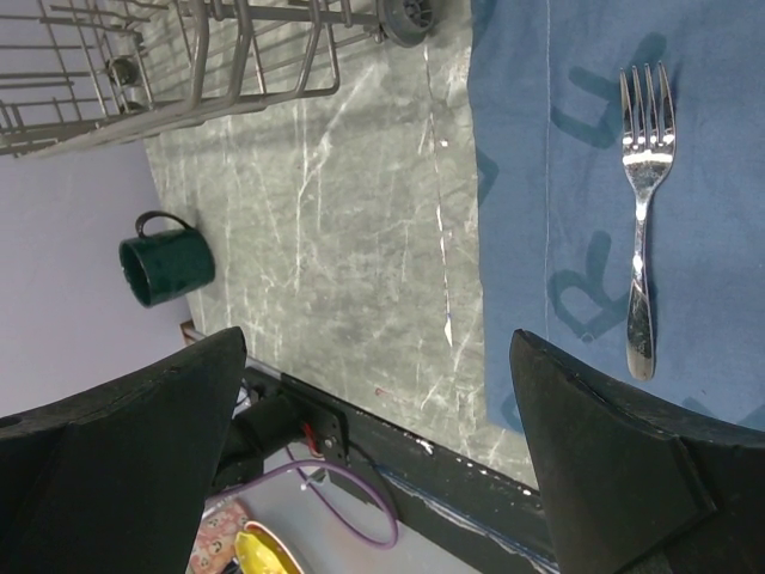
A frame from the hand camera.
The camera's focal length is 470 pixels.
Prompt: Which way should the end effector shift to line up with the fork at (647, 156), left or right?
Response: Right

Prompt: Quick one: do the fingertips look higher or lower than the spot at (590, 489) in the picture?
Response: Higher

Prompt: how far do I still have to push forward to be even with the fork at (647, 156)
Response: About 4.4in

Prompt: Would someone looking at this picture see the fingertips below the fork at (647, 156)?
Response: Yes

